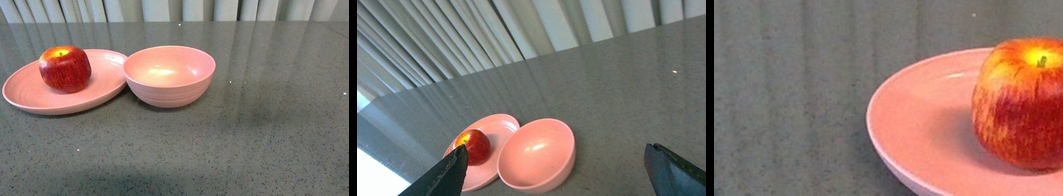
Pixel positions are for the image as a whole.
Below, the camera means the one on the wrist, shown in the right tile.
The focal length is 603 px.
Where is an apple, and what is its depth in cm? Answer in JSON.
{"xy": [1038, 103], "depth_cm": 29.4}
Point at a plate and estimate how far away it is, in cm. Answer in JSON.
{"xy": [925, 141], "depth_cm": 35.5}
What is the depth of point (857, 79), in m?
0.454
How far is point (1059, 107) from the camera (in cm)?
29.4
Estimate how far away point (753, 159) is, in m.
0.353
